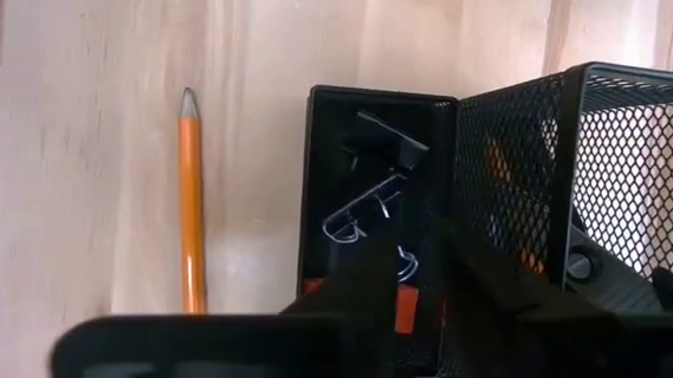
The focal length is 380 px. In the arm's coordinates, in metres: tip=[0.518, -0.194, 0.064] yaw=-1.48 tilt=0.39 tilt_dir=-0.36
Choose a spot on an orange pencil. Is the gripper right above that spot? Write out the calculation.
Orange pencil: at (191, 158)
Going straight down, the gripper lands at: (388, 207)
Error right in the image ~ -0.078 m
Error up in the image ~ 0.021 m
Image right, in the arm's axes = (cos(yaw), sin(yaw)) = (cos(-1.48), sin(-1.48)) = (0.091, -0.996)
Image up, in the arm's axes = (-sin(yaw), cos(yaw)) = (0.996, 0.091)
Move = error right * image right + error up * image up = -0.078 * (0.091, -0.996) + 0.021 * (0.996, 0.091) = (0.014, 0.080) m
Goal = tip + move = (0.518, -0.194) + (0.014, 0.080) = (0.532, -0.114) m
Distance to move = sqrt(0.014**2 + 0.080**2) = 0.081 m
Lined up (within 0.02 m)? 0.081 >= 0.02, so no
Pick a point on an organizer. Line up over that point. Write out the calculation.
Organizer: at (563, 169)
Going straight down, the gripper lands at: (388, 207)
Error right in the image ~ 0.024 m
Error up in the image ~ 0.018 m
Image right, in the arm's axes = (cos(yaw), sin(yaw)) = (cos(-1.48), sin(-1.48)) = (0.091, -0.996)
Image up, in the arm's axes = (-sin(yaw), cos(yaw)) = (0.996, 0.091)
Move = error right * image right + error up * image up = 0.024 * (0.091, -0.996) + 0.018 * (0.996, 0.091) = (0.020, -0.022) m
Goal = tip + move = (0.518, -0.194) + (0.020, -0.022) = (0.538, -0.216) m
Distance to move = sqrt(0.020**2 + (-0.022)**2) = 0.030 m
Already lined up (within 0.02 m)? 0.030 >= 0.02, so no
